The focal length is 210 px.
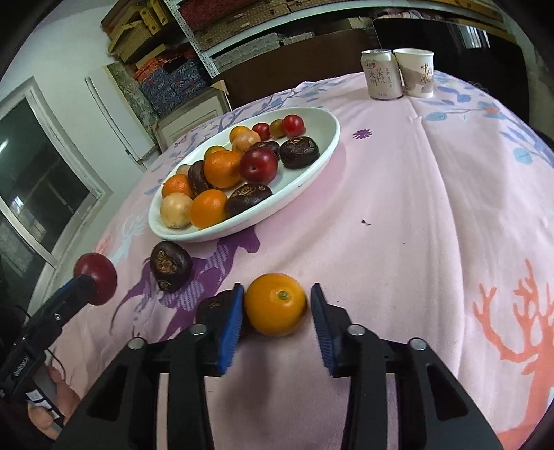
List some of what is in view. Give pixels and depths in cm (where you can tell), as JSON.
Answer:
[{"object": "orange", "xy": [276, 304], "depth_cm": 10.8}, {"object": "paper cup", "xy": [417, 72]}, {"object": "drink can", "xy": [381, 74], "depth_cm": 24.1}, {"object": "dark passion fruit", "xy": [170, 266], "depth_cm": 17.2}, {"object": "plate", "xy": [312, 166], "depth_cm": 15.4}]

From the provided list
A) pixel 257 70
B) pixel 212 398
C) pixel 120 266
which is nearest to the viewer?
pixel 212 398

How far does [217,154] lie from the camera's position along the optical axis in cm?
22.2

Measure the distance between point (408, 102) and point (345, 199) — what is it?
0.245 m

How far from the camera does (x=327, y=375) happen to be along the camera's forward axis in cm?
9.8

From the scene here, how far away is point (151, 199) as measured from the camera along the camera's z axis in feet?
1.206

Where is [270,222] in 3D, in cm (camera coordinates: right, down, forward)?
(-0.7, -1.2, 18.8)

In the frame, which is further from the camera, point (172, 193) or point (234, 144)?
point (234, 144)

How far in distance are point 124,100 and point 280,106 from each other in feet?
4.625

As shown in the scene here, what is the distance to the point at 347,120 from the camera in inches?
10.36

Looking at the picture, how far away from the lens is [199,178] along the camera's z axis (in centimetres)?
23.0

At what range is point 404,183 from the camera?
15.6cm

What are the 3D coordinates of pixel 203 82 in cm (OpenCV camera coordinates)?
(-48.2, -98.1, 104.0)

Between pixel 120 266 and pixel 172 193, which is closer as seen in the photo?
pixel 172 193

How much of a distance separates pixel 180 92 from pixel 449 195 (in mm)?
1588

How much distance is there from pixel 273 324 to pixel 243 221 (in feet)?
0.260

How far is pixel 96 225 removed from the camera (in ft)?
3.075

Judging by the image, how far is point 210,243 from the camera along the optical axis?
0.205m
